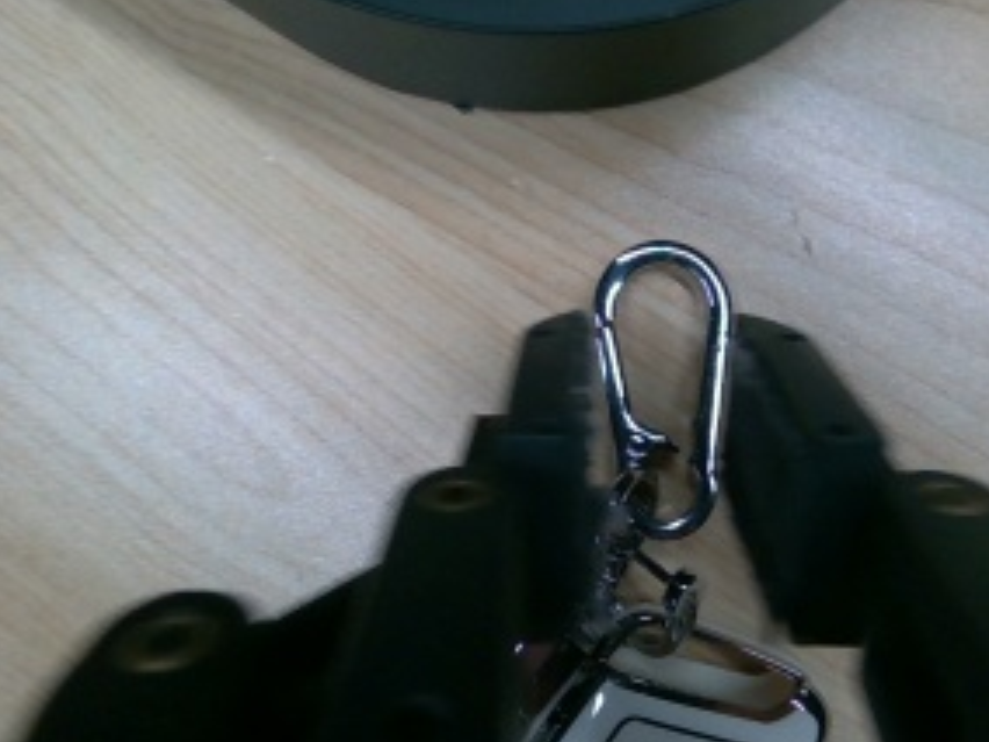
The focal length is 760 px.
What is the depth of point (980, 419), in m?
0.124
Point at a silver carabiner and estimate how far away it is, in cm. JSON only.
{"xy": [642, 444], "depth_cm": 10.2}
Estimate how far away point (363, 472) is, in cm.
12.2
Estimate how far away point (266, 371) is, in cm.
12.2
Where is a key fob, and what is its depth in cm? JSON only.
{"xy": [715, 708], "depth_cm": 9.3}
